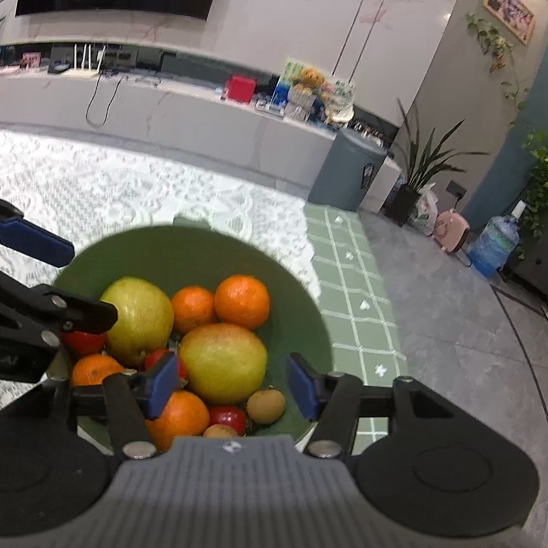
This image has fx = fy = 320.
Which way, left or right, would the mango travel in the picture if someone kicked it straight away from the yellow-green pear?
A) left
B) right
B
Sliding the yellow-green pear straight sideways out of the frame, which way is the longer trip, left or right?
A) left
B) right
B
